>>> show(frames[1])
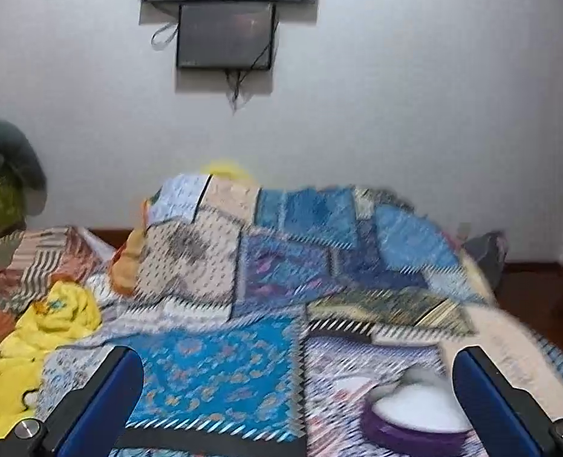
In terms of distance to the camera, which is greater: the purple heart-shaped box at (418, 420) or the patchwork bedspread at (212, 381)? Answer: patchwork bedspread
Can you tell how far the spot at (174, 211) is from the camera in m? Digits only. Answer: 0.80
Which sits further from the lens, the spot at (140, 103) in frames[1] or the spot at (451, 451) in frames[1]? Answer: spot at (140, 103) in frames[1]
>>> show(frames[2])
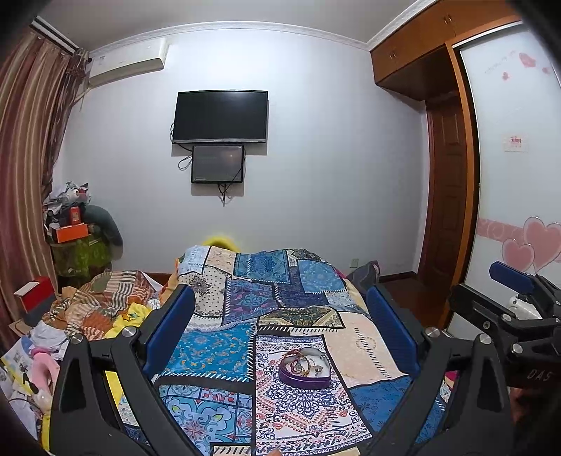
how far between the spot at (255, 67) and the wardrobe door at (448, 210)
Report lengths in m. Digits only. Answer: 2.19
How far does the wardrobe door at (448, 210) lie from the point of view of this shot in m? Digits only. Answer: 1.60
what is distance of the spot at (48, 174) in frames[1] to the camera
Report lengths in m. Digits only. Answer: 1.55
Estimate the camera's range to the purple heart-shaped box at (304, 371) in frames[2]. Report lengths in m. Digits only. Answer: 0.34
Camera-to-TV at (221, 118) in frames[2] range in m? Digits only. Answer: 1.45
